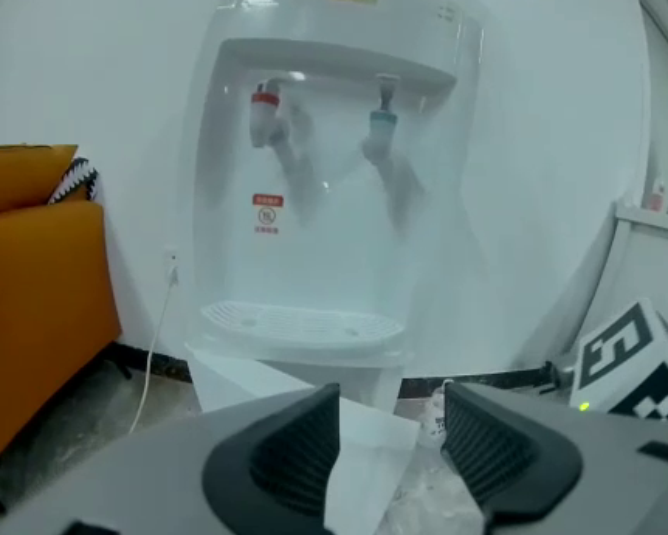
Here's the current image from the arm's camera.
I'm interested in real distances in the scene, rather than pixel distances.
pixel column 290, row 112–pixel column 430, row 267 distance	22.5 centimeters
viewer distance to pixel column 439, row 61	17.0 centimeters
depth to pixel column 290, row 309	28.6 centimeters
far object pixel column 564, row 272 vs pixel column 360, row 191	pixel column 564, row 272
measured depth of pixel column 330, row 214	25.7 centimeters
